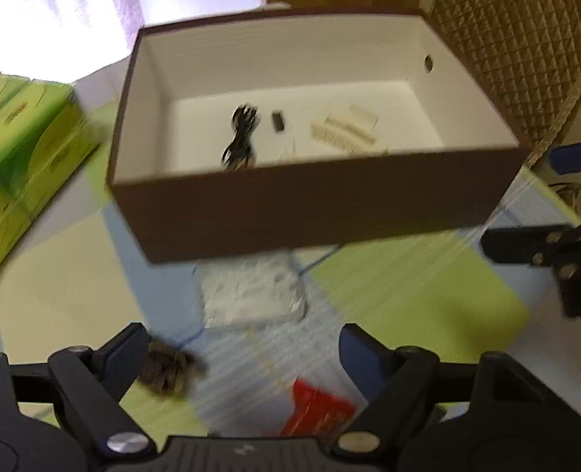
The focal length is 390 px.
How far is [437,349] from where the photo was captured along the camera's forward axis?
309 millimetres

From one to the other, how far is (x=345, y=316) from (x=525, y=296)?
0.185 meters

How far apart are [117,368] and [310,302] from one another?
240 mm

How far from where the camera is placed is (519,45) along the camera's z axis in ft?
2.203

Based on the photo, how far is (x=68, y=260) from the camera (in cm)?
34.5

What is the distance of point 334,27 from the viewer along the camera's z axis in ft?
1.370

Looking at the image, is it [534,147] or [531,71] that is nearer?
[531,71]

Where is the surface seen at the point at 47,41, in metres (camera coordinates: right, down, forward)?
(-0.836, -0.697, 1.073)

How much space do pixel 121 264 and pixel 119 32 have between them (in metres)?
1.281

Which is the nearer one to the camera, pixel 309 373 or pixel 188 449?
pixel 188 449

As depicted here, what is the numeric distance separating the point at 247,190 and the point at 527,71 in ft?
2.488

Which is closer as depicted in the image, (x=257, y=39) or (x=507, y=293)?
(x=507, y=293)

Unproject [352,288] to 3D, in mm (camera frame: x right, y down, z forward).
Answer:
(55, 46, 342)

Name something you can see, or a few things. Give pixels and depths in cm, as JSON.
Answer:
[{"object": "quilted chair", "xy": [518, 46], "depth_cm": 67.5}, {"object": "dark furry scrunchie", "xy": [169, 369], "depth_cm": 25.9}, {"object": "red packet", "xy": [319, 408], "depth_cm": 26.2}, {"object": "brown box", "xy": [321, 219], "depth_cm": 31.9}]

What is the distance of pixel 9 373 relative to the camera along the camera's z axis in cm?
7.2

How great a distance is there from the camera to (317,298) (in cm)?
33.5

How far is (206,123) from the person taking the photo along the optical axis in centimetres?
45.0

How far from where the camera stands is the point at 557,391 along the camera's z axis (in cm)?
27.9
